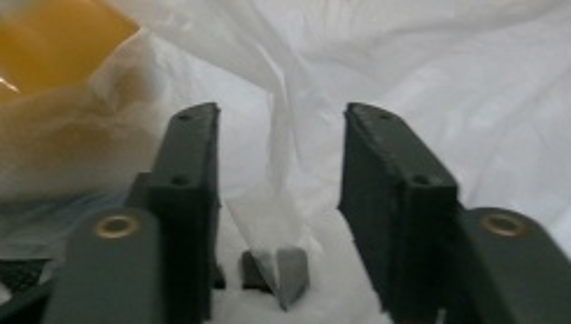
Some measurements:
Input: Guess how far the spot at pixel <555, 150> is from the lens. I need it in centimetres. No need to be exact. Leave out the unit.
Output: 24
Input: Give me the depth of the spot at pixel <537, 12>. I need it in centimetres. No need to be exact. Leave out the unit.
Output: 30
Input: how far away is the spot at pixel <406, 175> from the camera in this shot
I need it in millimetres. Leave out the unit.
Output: 77
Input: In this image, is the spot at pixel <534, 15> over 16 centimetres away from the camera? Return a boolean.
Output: True
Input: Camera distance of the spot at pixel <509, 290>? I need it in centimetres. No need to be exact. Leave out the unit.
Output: 6
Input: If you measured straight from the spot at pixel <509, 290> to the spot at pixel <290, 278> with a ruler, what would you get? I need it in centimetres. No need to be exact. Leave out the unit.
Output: 15
